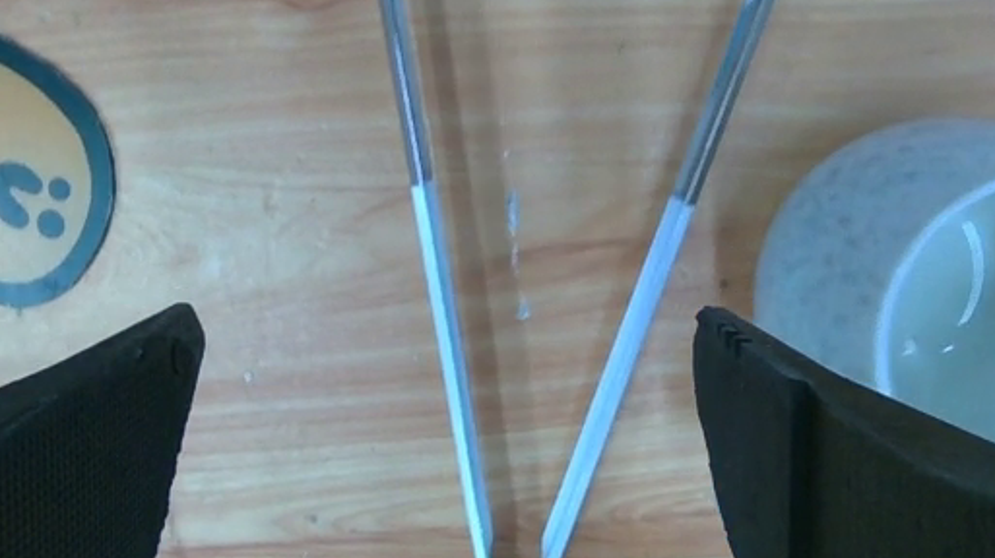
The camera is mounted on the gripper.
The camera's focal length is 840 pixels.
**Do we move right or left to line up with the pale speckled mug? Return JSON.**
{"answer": "right"}

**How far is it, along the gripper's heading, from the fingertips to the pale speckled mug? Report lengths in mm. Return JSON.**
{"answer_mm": 71}

